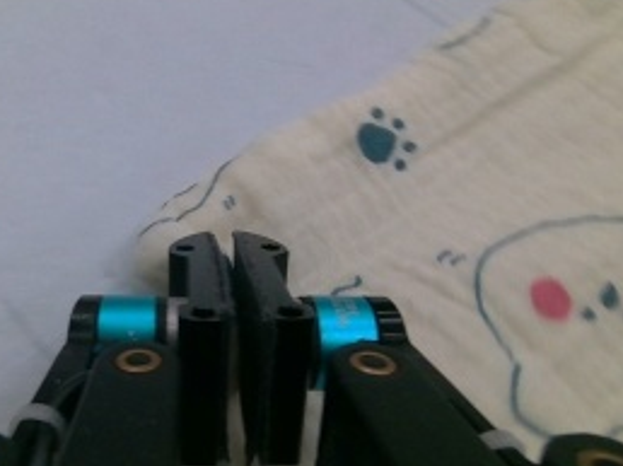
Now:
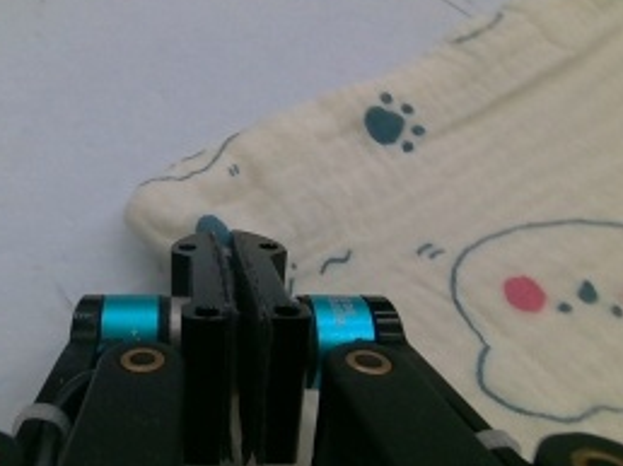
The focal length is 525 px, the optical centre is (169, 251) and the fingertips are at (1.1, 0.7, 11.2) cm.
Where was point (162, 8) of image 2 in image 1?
[118, 11]
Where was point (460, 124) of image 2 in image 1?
[450, 137]
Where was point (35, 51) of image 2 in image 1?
out of view
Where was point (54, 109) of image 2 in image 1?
out of view
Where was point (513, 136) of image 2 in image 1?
[505, 146]
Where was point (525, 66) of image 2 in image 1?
[512, 73]
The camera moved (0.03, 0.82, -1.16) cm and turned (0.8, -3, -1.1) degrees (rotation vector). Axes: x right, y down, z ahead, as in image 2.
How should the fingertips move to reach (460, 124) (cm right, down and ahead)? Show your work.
Same point in image 1: (450, 137)
Lens distortion: small
Without the rotation = (450, 137) rotated by (-0.8, 3, 1.1) degrees = (488, 147)
Shift in x = 488 - 460 = 28 px
Pixels from centre = 488 - 169 = 319 px
Depth = (focal length · move right - pixels from centre · move ahead) / shift = (525 · 0.03 - 319 · (-1.16)) / 28 = (15.75 - (-370.04)) / 28 = 385.79 / 28 = 13.8 cm
Right of the camera = (x - centre x) · depth / focal length = (460 - 169) · 13.8 / 525 = 7.6 cm
Down from the camera = (y - centre y) · depth / focal length = (124 - 251) · 13.8 / 525 = -3.3 cm
Offset = (right, down, depth) - fingertips = (7.6, -3.3, 13.8) - (1.1, 0.7, 11.2) = (6.5, -4.0, 2.6) cm
Would the fingertips close on that exact spot? no
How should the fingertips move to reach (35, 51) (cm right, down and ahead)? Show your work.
Same point in image 1: out of view, so can't triangulate
Depth ≈ 16.3 cm
Right of the camera = (x - centre x) · depth / focal length = (35 - 169) · 16.3 / 525 = -4.2 cm
Down from the camera = (y - centre y) · depth / focal length = (51 - 251) · 16.3 / 525 = -6.2 cm
Offset = (right, down, depth) - fingertips = (-4.2, -6.2, 16.3) - (1.1, 0.7, 11.2) = (-5.3, -6.9, 5.1) cm
Would the fingertips close on that exact spot? no
